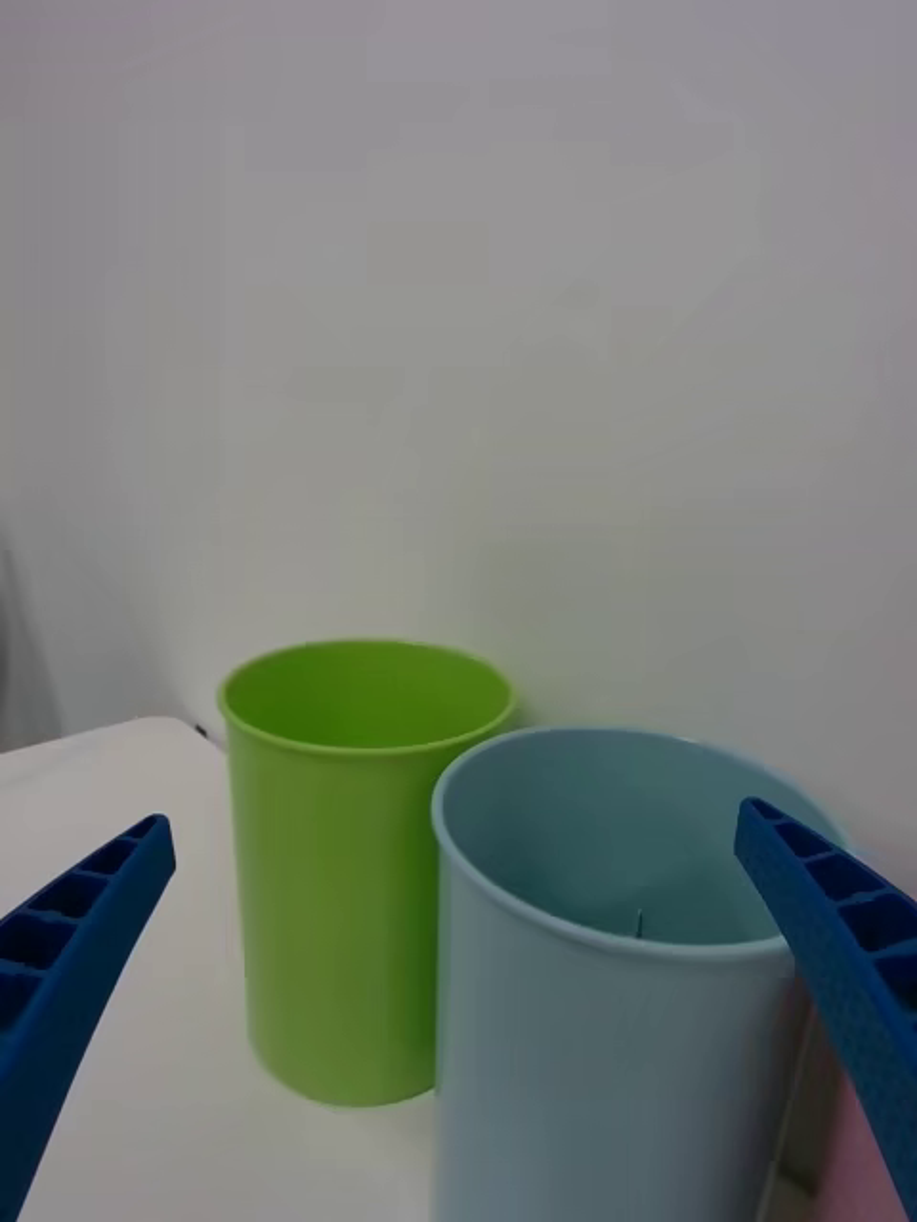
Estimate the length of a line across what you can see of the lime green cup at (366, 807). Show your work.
Physical size ≈ 26.9 cm
Opposite edges: (366, 640), (366, 1104)
Size in the image = 1104 − 640 = 464 px
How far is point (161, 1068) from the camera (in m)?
0.43
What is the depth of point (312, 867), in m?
0.37
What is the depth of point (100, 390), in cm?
89.7
